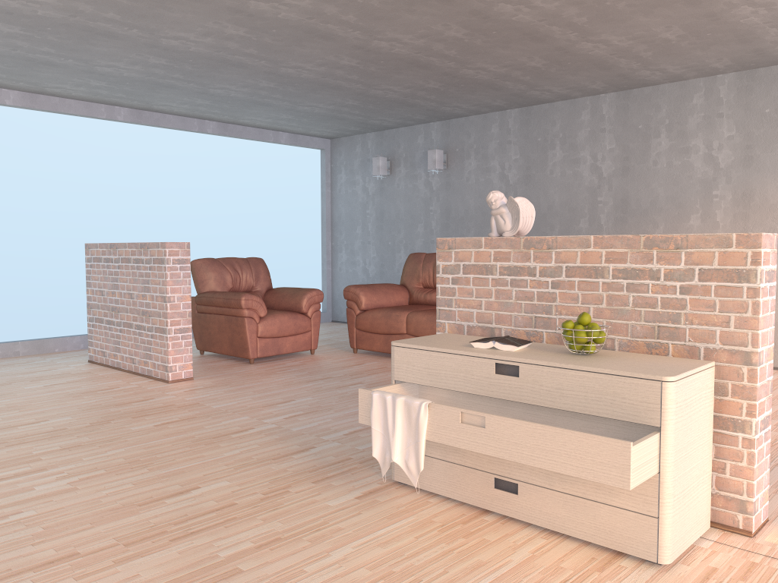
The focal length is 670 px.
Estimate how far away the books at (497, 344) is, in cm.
268.0
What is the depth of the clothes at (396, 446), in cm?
255.7
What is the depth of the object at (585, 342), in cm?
250.0
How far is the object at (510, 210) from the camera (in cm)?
306.9
